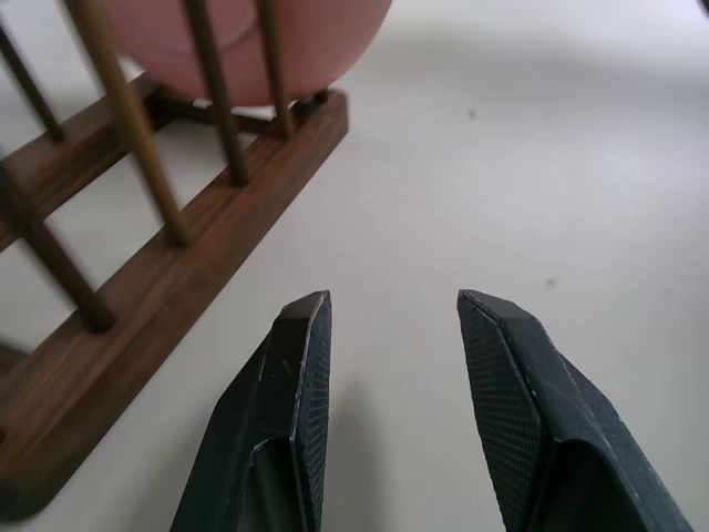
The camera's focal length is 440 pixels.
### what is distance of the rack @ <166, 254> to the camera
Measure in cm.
Its depth is about 15.6 centimetres.

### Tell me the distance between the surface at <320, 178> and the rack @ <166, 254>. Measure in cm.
Close to 8.8 centimetres.

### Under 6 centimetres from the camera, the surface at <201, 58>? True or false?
False

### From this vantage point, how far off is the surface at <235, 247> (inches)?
6.8 inches, roughly.

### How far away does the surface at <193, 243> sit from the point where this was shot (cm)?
Roughly 16.1 centimetres.

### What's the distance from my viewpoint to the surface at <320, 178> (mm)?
Depth: 216 millimetres.

